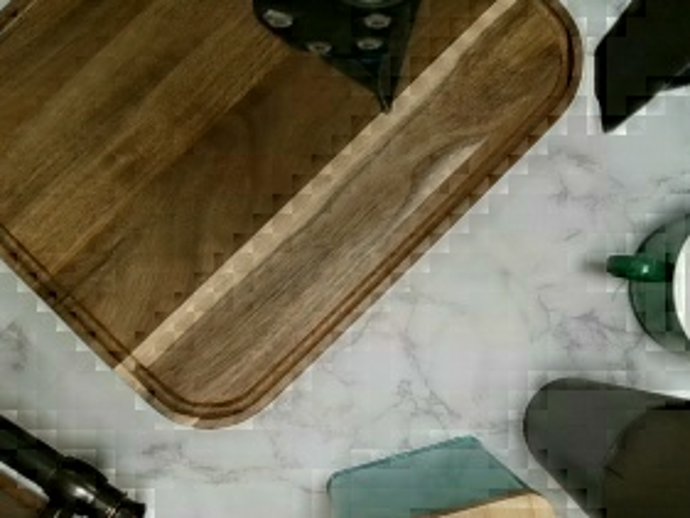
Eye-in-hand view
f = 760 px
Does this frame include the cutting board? yep
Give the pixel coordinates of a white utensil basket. I can't see the white utensil basket here.
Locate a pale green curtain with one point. This photo doesn't show any pale green curtain.
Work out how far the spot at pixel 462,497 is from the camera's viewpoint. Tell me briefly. Depth: 41.7cm.
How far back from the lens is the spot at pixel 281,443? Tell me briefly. Roughly 53.0cm from the viewpoint.
